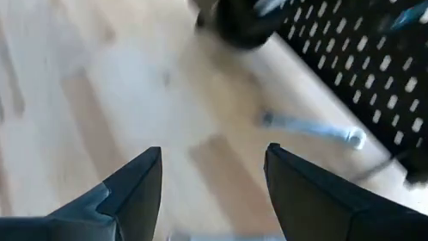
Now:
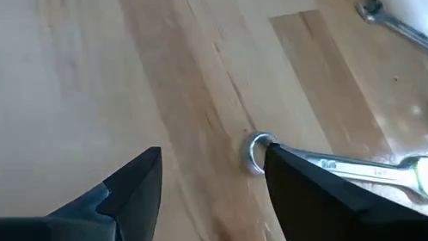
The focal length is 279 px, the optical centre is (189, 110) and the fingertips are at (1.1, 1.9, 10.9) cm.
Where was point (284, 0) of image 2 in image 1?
[193, 130]
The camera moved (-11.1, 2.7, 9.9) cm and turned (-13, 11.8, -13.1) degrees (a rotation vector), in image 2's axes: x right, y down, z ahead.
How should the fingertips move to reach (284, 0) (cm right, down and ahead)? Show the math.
Same point in image 1: (193, 130)
Lens distortion: small
Without the rotation = (193, 130) rotated by (13, -11.8, 13.1) degrees = (137, 60)
Shift in x = 137 - 284 = -147 px
Pixels from centre = 137 - 189 = -52 px
Depth = (focal length * move right - pixels from centre * move ahead) / shift = (279 * (-11.1) - (-52) * 9.9) / (-147) = (-3096.9 - (-514.8)) / (-147) = -2582.1 / (-147) = 17.6 cm
Right of the camera = (x - centre x) * depth / focal length = (284 - 189) * 17.6 / 279 = 6.0 cm
Down from the camera = (y - centre y) * depth / focal length = (0 - 110) * 17.6 / 279 = -6.9 cm
Offset = (right, down, depth) - fingertips = (6.0, -6.9, 17.6) - (1.1, 1.9, 10.9) = (4.9, -8.8, 6.7) cm
Between the fingers? no
